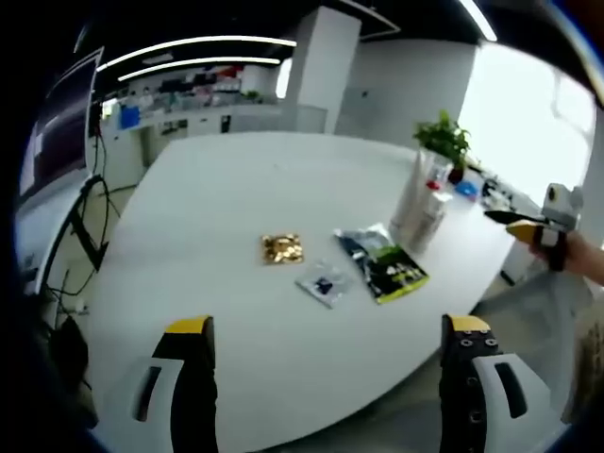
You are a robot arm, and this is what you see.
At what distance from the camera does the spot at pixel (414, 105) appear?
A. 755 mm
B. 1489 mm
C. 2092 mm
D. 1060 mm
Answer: C
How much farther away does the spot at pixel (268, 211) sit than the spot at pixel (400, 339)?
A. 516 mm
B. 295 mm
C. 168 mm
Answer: C
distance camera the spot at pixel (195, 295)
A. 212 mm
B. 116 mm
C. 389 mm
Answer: A
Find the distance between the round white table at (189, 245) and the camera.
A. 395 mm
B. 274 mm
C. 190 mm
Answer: B
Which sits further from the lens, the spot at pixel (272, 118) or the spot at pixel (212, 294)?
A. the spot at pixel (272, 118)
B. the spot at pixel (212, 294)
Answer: A
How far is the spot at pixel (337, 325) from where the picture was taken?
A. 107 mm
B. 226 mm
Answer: B
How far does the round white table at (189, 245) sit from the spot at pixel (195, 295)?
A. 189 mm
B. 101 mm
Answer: B
